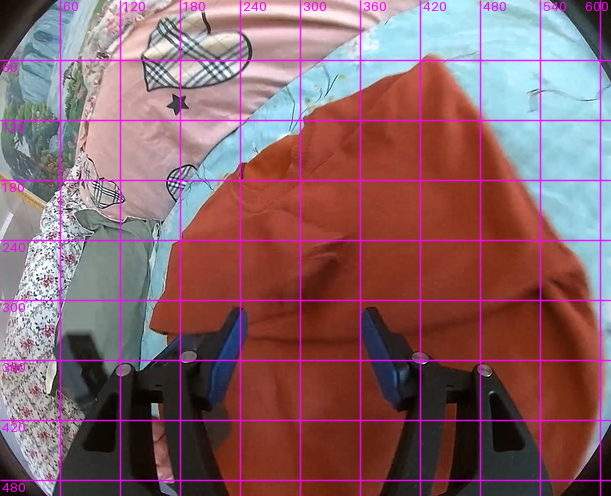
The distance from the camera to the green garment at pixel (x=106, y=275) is 20in.
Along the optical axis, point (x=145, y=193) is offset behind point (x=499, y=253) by 16in.
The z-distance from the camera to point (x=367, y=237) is 7in.
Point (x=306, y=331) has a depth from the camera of 7in.
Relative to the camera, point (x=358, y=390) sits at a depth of 5in.
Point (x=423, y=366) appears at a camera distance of 3in.
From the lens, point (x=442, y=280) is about 5in away.
